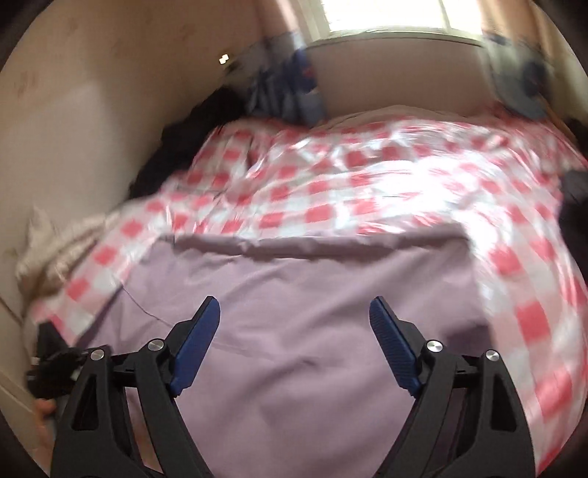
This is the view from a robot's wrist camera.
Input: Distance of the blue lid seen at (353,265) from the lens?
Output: I can't spot any blue lid.
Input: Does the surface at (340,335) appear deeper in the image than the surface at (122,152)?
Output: No
